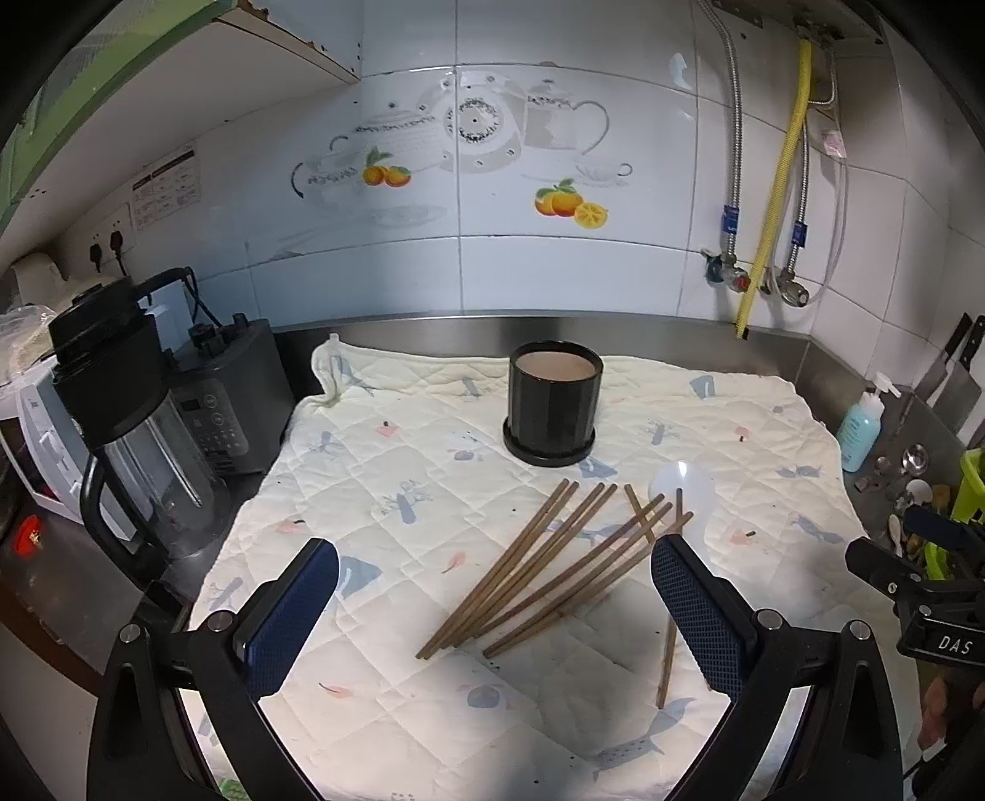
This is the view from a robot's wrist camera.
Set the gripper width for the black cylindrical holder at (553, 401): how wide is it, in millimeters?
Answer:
98 mm
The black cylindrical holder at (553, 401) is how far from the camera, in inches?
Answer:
15 in
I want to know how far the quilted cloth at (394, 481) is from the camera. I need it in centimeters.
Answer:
41 cm
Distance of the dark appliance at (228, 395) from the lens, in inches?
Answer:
14 in
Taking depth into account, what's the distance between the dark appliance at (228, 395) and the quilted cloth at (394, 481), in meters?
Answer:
0.22 m
